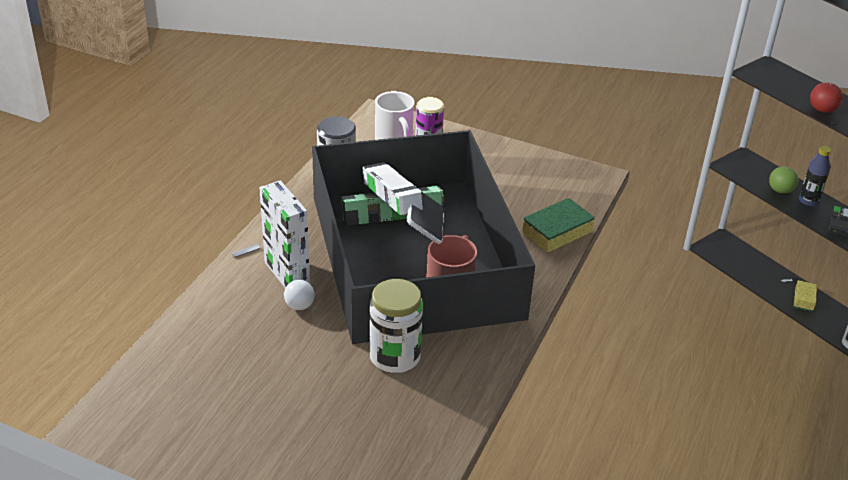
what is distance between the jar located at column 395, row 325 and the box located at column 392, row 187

0.32 meters.

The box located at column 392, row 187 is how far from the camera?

1.91 meters.

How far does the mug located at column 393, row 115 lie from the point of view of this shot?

2.18 meters.

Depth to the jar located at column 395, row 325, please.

1.68 meters.

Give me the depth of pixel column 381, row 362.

1.74 meters.

